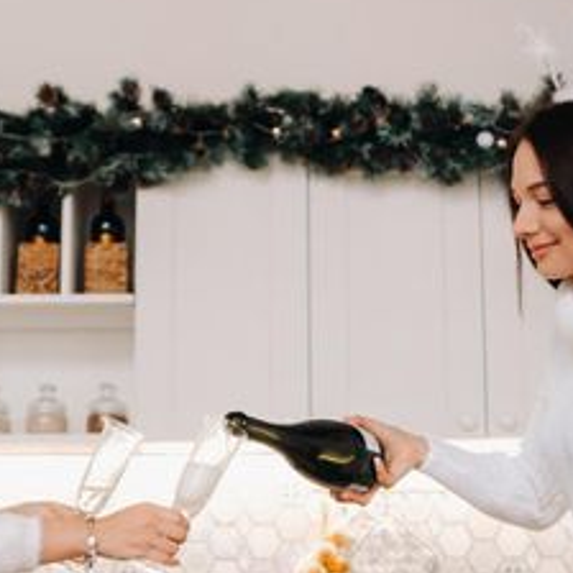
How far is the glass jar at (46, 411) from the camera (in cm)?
316.4
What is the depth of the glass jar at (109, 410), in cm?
316.6
